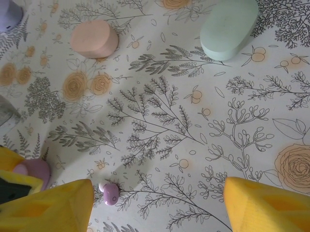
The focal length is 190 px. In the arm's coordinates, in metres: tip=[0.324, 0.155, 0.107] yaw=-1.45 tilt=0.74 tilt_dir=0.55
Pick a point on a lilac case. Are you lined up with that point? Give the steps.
Lilac case: at (8, 12)
Going straight down, the gripper lands at: (192, 173)
Gap right in the image ≈ -0.270 m
Gap up in the image ≈ 0.243 m
Image right, in the arm's axes = (cos(yaw), sin(yaw)) = (cos(-1.45), sin(-1.45)) = (0.121, -0.993)
Image up, in the arm's axes = (-sin(yaw), cos(yaw)) = (0.993, 0.121)
Move = gap right · image right + gap up · image up = -0.270 · (0.121, -0.993) + 0.243 · (0.993, 0.121) = (0.209, 0.298) m
Target = tip + move = (0.324, 0.155) + (0.209, 0.298) = (0.533, 0.453) m
Distance to move = √(0.209² + 0.298²) = 0.364 m
Lined up (within 0.02 m)? 0.364 ≥ 0.02, so no
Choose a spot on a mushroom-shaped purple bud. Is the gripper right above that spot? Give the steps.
Mushroom-shaped purple bud: at (109, 193)
Going straight down, the gripper lands at: (192, 173)
Gap right in the image ≈ -0.083 m
Gap up in the image ≈ -0.019 m
Image right, in the arm's axes = (cos(yaw), sin(yaw)) = (cos(-1.45), sin(-1.45)) = (0.121, -0.993)
Image up, in the arm's axes = (-sin(yaw), cos(yaw)) = (0.993, 0.121)
Move = gap right · image right + gap up · image up = -0.083 · (0.121, -0.993) + (-0.019) · (0.993, 0.121) = (-0.029, 0.080) m
Target = tip + move = (0.324, 0.155) + (-0.029, 0.080) = (0.295, 0.235) m
Distance to move = √((-0.029)² + 0.080²) = 0.085 m
Lined up (within 0.02 m)? 0.085 ≥ 0.02, so no
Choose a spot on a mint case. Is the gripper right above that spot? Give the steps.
Mint case: at (229, 28)
Going straight down, the gripper lands at: (192, 173)
Gap right in the image ≈ 0.044 m
Gap up in the image ≈ 0.126 m
Image right, in the arm's axes = (cos(yaw), sin(yaw)) = (cos(-1.45), sin(-1.45)) = (0.121, -0.993)
Image up, in the arm's axes = (-sin(yaw), cos(yaw)) = (0.993, 0.121)
Move = gap right · image right + gap up · image up = 0.044 · (0.121, -0.993) + 0.126 · (0.993, 0.121) = (0.130, -0.028) m
Target = tip + move = (0.324, 0.155) + (0.130, -0.028) = (0.454, 0.127) m
Distance to move = √(0.130² + (-0.028)²) = 0.133 m
Lined up (within 0.02 m)? 0.133 ≥ 0.02, so no
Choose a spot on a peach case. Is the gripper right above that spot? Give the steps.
Peach case: at (94, 38)
Going straight down, the gripper lands at: (192, 173)
Gap right in the image ≈ -0.100 m
Gap up in the image ≈ 0.150 m
Image right, in the arm's axes = (cos(yaw), sin(yaw)) = (cos(-1.45), sin(-1.45)) = (0.121, -0.993)
Image up, in the arm's axes = (-sin(yaw), cos(yaw)) = (0.993, 0.121)
Move = gap right · image right + gap up · image up = -0.100 · (0.121, -0.993) + 0.150 · (0.993, 0.121) = (0.137, 0.117) m
Target = tip + move = (0.324, 0.155) + (0.137, 0.117) = (0.461, 0.272) m
Distance to move = √(0.137² + 0.117²) = 0.180 m
Lined up (within 0.02 m)? 0.180 ≥ 0.02, so no
